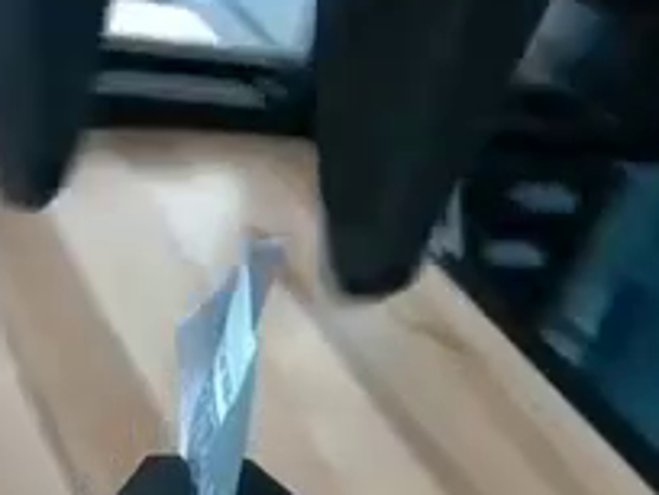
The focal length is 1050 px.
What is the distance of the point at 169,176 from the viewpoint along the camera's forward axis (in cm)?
50.4

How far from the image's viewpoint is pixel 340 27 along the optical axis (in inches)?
4.77

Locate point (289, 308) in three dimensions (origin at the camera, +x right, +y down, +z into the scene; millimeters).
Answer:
(-18, 25, 438)

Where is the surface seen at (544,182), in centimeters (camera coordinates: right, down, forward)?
(13.0, -3.9, 70.2)

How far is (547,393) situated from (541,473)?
0.185ft

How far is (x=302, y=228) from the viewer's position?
0.504 meters

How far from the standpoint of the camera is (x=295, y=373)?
0.400m

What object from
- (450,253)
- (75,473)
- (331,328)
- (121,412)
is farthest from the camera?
(450,253)

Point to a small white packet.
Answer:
(211, 380)

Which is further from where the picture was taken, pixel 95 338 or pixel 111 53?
pixel 111 53

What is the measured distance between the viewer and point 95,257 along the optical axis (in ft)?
1.368

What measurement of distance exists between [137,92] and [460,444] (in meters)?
0.248

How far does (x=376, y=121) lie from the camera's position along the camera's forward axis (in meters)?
0.113

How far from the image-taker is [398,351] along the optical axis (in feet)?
1.446

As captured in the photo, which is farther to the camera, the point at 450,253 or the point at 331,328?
the point at 450,253

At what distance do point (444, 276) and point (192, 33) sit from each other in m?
0.223

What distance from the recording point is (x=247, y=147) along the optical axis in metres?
0.563

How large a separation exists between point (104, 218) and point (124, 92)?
10.2 cm
